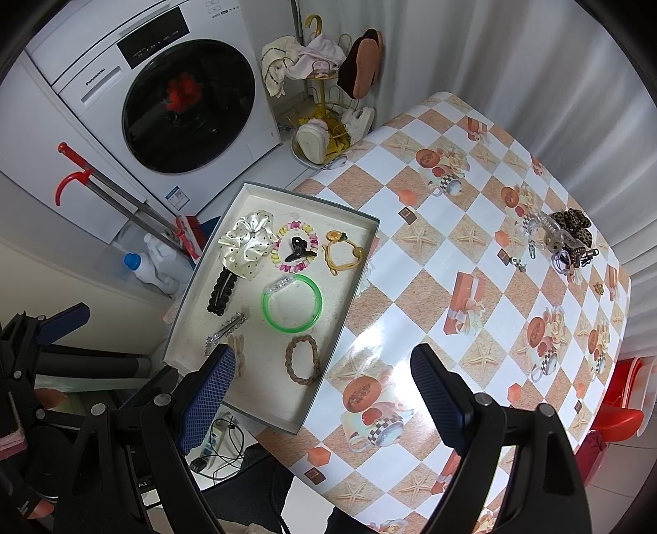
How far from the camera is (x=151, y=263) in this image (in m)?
0.784

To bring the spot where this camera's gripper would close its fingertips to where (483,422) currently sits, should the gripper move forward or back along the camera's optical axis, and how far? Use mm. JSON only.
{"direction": "back", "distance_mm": 74}

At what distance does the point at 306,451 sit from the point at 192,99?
92.8 centimetres

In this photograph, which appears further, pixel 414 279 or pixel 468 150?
pixel 468 150

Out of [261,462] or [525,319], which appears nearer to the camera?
[525,319]

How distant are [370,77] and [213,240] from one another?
0.733m

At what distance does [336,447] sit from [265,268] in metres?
0.259

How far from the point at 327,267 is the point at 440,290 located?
0.524ft

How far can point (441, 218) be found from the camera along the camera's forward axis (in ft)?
1.148

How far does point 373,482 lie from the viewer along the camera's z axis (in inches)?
10.05

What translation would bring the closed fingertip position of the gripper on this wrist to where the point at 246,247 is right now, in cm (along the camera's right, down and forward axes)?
(-9.1, -7.6, 16.1)

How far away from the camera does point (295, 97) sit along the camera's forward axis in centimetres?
113.3

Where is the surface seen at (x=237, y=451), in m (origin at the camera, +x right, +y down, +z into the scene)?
(-0.318, 0.644, 0.754)

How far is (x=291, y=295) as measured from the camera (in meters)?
0.326

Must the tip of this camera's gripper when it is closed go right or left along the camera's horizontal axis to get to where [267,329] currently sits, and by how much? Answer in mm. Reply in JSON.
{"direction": "left", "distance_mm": 71}

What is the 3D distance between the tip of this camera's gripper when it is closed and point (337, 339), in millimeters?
161

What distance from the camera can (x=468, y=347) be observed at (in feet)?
0.975

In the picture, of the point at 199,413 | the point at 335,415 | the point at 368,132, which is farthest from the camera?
the point at 368,132

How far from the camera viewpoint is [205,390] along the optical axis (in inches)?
3.25

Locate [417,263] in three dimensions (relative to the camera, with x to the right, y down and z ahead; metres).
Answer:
(0.133, -0.022, 0.334)

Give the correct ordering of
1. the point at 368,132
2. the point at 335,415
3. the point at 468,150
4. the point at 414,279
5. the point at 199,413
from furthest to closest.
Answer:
1. the point at 368,132
2. the point at 468,150
3. the point at 414,279
4. the point at 335,415
5. the point at 199,413

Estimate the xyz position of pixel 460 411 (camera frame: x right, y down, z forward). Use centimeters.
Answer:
(4.4, 4.2, 6.4)

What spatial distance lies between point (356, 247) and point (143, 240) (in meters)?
0.856

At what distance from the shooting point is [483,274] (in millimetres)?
322

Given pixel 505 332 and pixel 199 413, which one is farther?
pixel 505 332

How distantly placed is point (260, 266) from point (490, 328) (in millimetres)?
339

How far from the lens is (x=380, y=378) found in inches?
11.72
